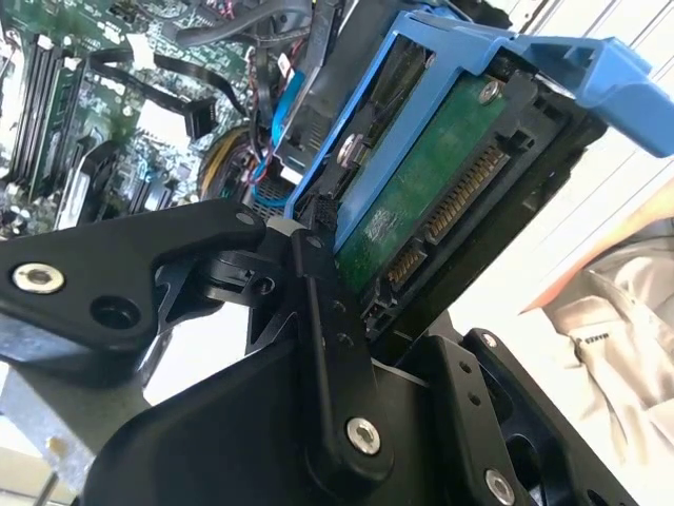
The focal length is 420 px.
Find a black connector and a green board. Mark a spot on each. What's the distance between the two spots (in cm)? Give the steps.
Black connector: at (200, 111), depth ≈ 17.5 cm
Green board: at (461, 120), depth ≈ 10.1 cm
Gap across the image ≈ 9.2 cm
Depth gap = 17.5 - 10.1 = 7.4 cm
Total distance = sqrt(gap across the image^2 + depth gap^2) = sqrt(9.2^2 + 7.4^2) = 11.8 cm
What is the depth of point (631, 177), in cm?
41.7
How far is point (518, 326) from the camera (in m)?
0.608
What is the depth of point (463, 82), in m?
0.107
